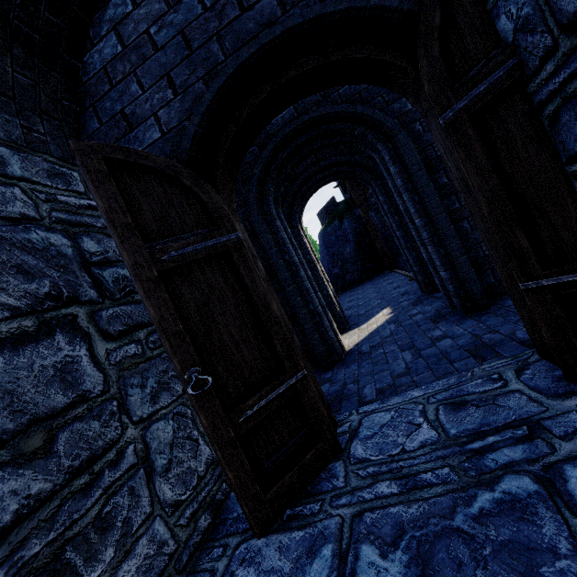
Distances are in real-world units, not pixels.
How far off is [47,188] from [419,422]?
312cm

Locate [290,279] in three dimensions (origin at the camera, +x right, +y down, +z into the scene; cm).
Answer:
(4, -13, 425)

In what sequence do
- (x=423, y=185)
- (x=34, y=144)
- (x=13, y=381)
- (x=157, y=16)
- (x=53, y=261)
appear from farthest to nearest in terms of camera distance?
1. (x=423, y=185)
2. (x=157, y=16)
3. (x=34, y=144)
4. (x=53, y=261)
5. (x=13, y=381)

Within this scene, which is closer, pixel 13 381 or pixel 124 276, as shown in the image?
pixel 13 381

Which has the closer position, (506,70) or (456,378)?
(506,70)

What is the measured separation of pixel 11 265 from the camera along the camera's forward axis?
1.61m

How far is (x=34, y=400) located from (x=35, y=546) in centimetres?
60

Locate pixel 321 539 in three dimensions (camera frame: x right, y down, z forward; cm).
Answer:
(18, 135, 158)

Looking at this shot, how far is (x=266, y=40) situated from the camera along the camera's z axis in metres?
1.95

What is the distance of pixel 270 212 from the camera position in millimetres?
4393

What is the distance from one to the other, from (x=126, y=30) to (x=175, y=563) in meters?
3.73

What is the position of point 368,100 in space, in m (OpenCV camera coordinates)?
(1.09, -2.54, 3.99)

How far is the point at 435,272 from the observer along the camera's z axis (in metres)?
4.30

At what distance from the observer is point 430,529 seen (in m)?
1.36

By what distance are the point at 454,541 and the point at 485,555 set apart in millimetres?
125

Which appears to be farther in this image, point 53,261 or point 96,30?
point 96,30

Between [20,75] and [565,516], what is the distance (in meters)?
3.90

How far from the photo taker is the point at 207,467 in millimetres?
2249

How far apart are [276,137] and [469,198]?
110 inches

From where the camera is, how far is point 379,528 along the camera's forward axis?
148cm

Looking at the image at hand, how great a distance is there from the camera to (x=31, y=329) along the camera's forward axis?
5.13 feet

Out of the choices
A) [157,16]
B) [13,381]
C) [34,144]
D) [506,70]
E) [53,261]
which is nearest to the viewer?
[13,381]

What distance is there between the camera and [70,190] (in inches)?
87.3
